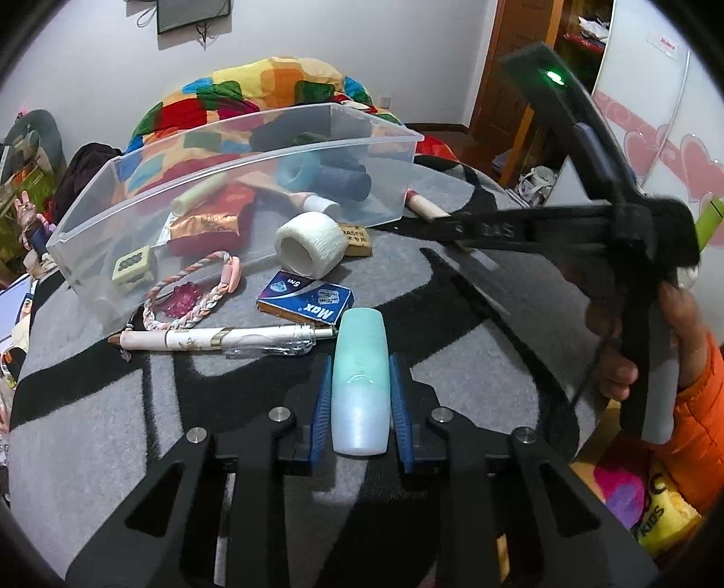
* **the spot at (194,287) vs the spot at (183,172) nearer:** The spot at (194,287)
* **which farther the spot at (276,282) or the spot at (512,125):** The spot at (512,125)
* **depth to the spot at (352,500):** 3 in
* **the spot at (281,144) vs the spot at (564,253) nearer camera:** The spot at (564,253)
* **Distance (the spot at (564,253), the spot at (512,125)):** 88 in
